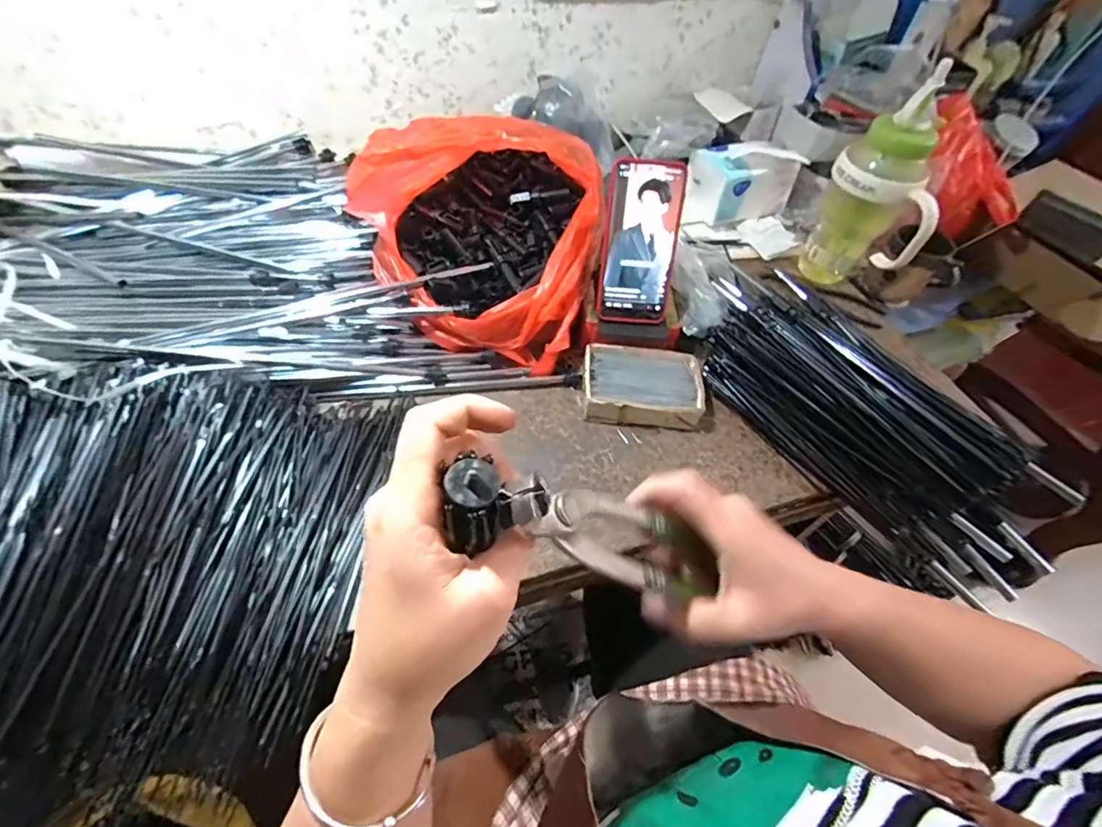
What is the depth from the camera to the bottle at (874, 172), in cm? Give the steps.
Edge pixels: (951, 59), (874, 268)
Actual span parallel to the image plane ≈ 28.2 cm
Span in the image = √((951 - 874)² + (268 - 59)²) = 223 px
Focal length ≈ 500 px
Distance from the camera = focal length · actual span / span in the image = 500 · 28.2 / 223 = 63.2 cm
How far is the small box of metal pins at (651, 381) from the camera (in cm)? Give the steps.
Edge pixels: (582, 381), (705, 393)
Actual span parallel to the image plane ≈ 14.0 cm
Span in the image = √((705 - 582)² + (393 - 381)²) = 124 px
Distance from the camera = focal length · actual span / span in the image = 500 · 14.0 / 124 = 56.5 cm
